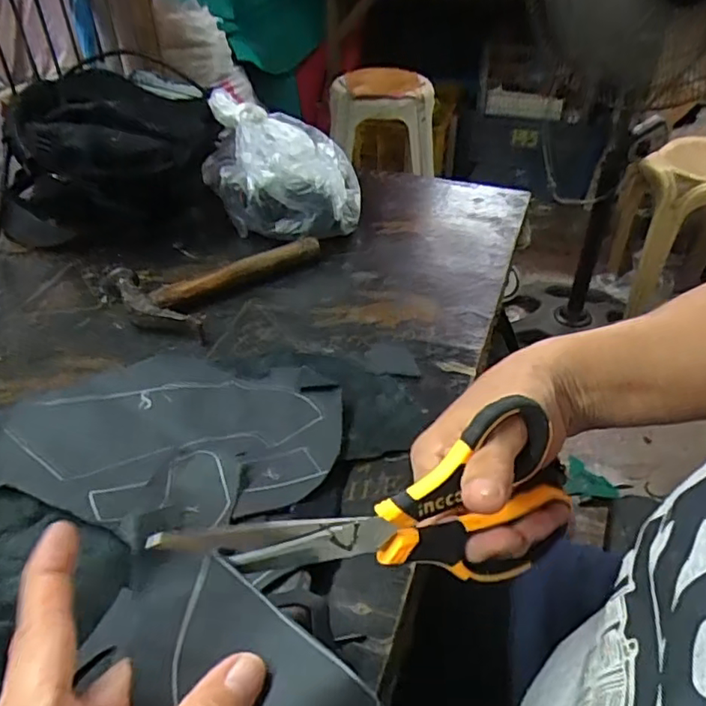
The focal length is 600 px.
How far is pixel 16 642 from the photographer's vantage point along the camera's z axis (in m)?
0.192

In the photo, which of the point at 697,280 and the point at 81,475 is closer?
the point at 81,475

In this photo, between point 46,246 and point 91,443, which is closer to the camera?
point 91,443

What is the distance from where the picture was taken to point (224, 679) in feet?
0.670

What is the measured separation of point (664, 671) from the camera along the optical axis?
0.211 meters

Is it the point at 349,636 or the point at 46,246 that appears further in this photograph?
the point at 46,246

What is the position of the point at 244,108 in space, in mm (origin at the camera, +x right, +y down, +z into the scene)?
(-111, -251, 611)

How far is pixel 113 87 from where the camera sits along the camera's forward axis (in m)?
0.657

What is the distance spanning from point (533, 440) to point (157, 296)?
350 mm

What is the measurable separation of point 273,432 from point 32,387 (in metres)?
0.205

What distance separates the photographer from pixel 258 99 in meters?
2.234

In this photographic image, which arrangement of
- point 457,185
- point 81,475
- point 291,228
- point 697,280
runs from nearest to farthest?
point 81,475, point 291,228, point 457,185, point 697,280

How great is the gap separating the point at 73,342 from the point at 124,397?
0.122 metres

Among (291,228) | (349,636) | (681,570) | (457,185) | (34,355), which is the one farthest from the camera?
(457,185)

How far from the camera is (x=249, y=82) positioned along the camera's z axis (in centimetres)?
212.9

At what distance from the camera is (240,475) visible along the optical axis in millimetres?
355

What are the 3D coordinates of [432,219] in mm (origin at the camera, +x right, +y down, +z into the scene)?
(87, -147, 654)

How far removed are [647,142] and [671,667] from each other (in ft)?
4.026

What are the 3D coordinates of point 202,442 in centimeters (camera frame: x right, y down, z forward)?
(-9.6, 5.7, 38.1)

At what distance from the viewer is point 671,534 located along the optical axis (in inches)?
9.49

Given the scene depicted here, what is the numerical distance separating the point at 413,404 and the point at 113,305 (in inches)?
11.41

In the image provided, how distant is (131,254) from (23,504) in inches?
12.63

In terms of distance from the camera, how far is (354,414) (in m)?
0.418
